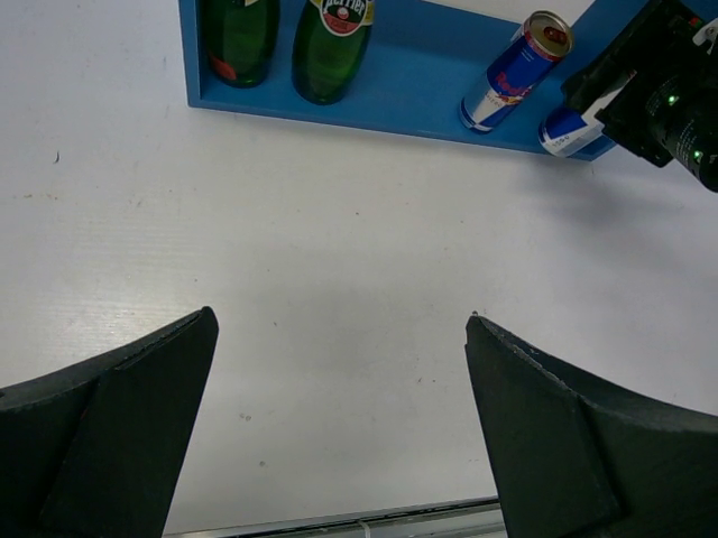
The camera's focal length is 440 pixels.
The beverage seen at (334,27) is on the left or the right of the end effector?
left
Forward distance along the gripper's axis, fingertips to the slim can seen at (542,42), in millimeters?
334
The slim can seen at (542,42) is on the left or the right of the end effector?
right
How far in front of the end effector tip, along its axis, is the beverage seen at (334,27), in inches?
12.2
